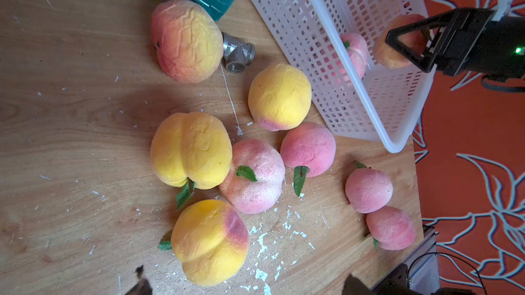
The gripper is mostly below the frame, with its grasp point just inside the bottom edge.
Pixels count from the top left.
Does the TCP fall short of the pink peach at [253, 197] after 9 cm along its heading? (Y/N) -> Y
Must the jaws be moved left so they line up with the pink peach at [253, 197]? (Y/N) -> N
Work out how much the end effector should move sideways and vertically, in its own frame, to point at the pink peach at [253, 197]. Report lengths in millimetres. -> right: 12 mm / down: 27 mm
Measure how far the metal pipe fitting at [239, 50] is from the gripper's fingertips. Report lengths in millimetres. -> 256 mm
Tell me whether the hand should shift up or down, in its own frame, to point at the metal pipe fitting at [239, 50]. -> up
